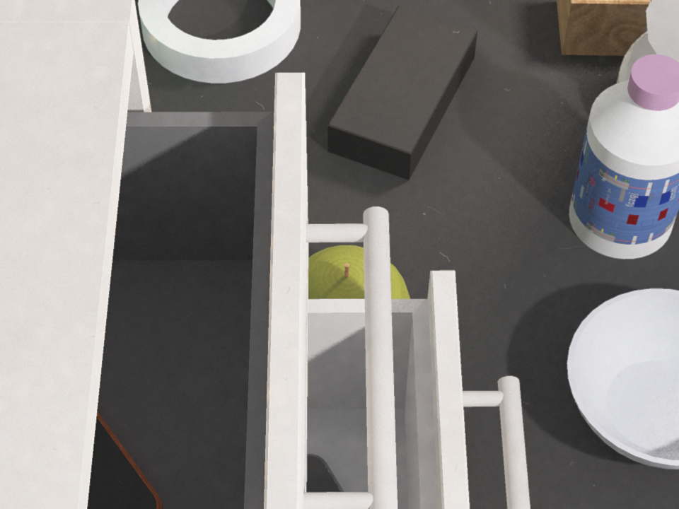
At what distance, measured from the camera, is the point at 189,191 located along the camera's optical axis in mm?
653

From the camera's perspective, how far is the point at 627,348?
84.8cm

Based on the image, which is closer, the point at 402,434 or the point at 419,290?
the point at 402,434

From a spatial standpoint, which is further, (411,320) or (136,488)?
(411,320)

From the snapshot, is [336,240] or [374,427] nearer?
[374,427]

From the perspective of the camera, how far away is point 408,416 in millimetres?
774

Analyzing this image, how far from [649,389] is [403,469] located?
155 mm

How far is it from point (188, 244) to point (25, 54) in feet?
0.454

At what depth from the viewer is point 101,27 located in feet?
1.940

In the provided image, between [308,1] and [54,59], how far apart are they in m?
0.460

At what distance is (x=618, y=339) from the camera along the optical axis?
84.5 cm

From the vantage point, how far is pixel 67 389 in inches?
19.49

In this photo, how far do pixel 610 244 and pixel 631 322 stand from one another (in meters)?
0.063

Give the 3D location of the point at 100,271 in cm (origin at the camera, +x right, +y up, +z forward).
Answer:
(-8.4, -0.6, 52.3)

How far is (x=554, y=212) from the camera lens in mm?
917

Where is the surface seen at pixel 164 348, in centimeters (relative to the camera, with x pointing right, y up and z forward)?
(-7.9, -4.3, 66.8)

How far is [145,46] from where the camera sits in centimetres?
99.7
